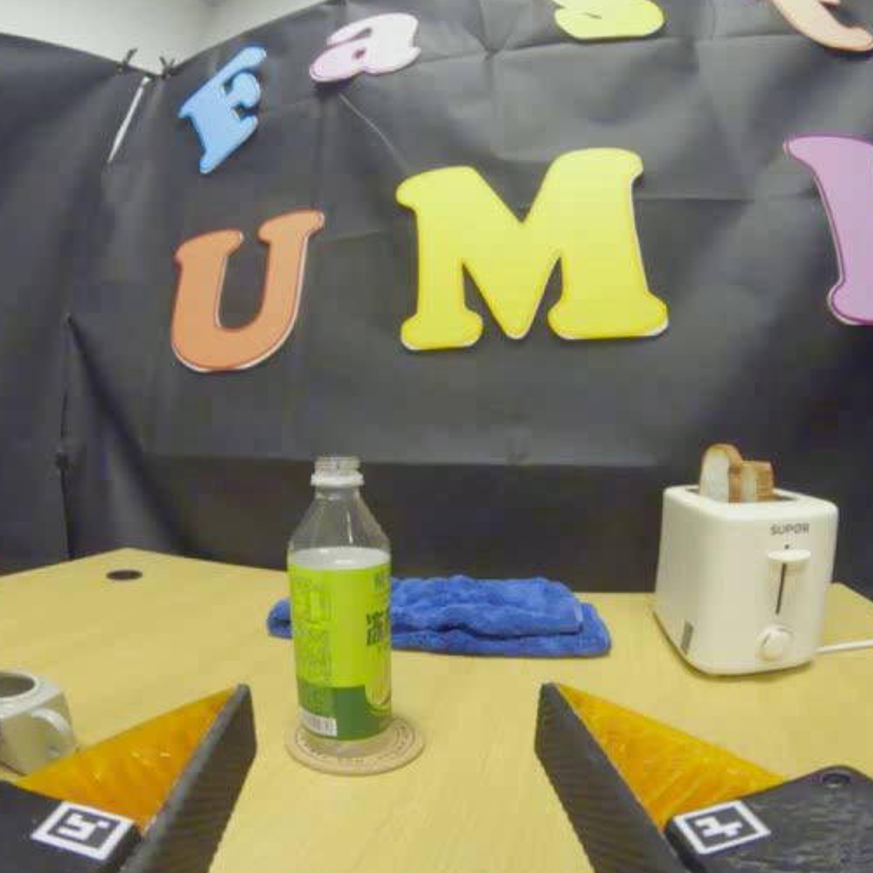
To guard the bottle at (334, 553) against a sideways collision with the white toaster, on which side of the bottle at (334, 553) should a bumper go, right or left?
A: right
B: left
Answer: A
If the robot pushed the bottle at (334, 553) sideways toward the white toaster, would it push to the right or left, as seen by the camera?
A: right
B: left
Answer: A
